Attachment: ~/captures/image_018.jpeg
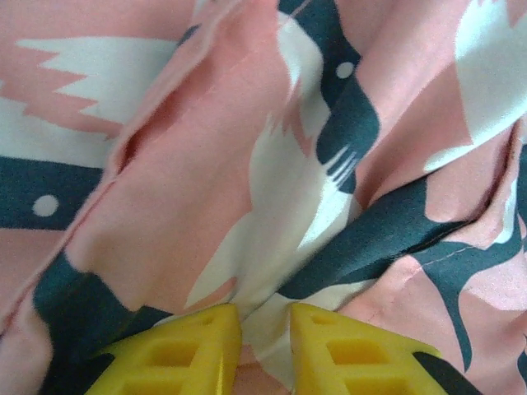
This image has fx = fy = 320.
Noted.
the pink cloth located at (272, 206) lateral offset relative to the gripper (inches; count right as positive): 0.1
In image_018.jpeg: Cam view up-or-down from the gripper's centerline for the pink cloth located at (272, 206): up
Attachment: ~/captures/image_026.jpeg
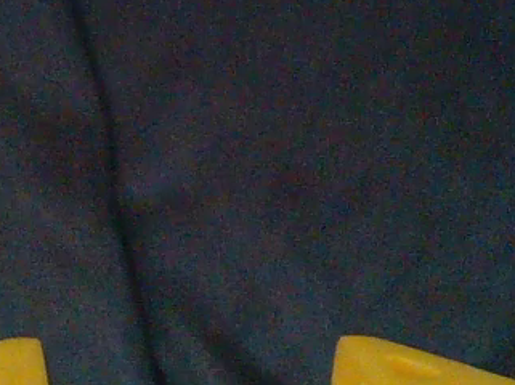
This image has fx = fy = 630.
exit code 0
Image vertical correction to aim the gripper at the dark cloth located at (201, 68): up
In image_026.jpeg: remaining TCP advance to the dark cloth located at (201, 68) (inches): 2.1
